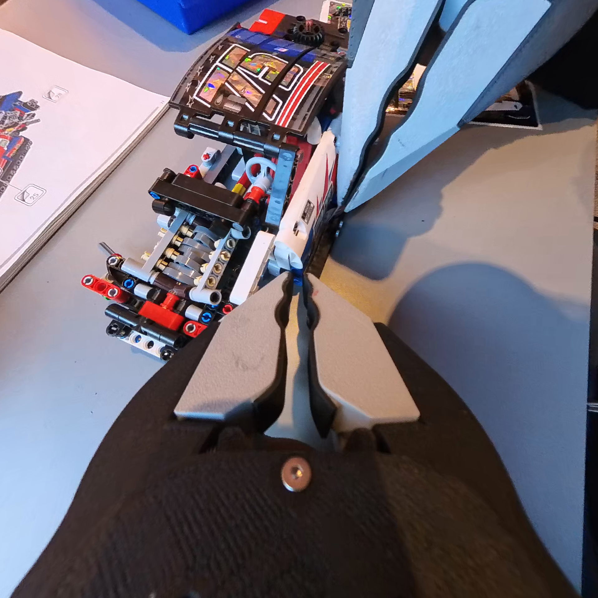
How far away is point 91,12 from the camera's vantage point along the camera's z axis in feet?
0.836

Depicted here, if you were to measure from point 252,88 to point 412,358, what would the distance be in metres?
0.143

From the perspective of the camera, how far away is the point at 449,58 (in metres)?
0.103

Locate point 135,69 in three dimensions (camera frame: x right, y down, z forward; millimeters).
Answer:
(-149, -210, 229)

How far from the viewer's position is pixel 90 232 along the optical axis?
176mm

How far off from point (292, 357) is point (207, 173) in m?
0.126

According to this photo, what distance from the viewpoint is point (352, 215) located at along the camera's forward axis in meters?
0.185

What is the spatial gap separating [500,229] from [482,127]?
0.330ft

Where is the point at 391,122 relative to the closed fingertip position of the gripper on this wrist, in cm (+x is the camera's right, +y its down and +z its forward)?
(7.9, -13.6, 6.2)

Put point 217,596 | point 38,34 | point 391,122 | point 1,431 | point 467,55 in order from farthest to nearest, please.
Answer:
1. point 38,34
2. point 391,122
3. point 1,431
4. point 467,55
5. point 217,596

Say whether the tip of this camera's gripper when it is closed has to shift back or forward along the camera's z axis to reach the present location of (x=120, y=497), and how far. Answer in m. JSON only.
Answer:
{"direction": "back", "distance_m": 0.103}

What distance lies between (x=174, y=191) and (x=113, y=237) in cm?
8.4

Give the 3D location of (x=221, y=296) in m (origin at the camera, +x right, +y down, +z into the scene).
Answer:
(-0.041, -0.002, 0.132)

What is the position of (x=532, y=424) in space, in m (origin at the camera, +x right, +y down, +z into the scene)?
(0.133, 0.072, 0.143)

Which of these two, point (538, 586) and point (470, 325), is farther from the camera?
point (470, 325)

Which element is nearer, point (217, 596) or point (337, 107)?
point (217, 596)

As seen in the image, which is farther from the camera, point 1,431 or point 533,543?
point 1,431

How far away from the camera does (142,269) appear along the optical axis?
0.421 feet

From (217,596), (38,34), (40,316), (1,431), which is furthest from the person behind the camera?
(38,34)

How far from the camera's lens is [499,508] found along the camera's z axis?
0.159 ft

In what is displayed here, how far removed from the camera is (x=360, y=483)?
0.048 meters

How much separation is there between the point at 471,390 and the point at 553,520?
0.069 meters

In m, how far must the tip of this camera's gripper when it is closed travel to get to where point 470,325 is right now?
0.115

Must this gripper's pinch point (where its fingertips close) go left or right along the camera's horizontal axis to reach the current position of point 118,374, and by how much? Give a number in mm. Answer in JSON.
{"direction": "left", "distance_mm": 106}

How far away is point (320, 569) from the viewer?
39 millimetres

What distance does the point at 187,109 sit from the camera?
0.124 m

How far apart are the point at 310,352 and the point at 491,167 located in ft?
0.748
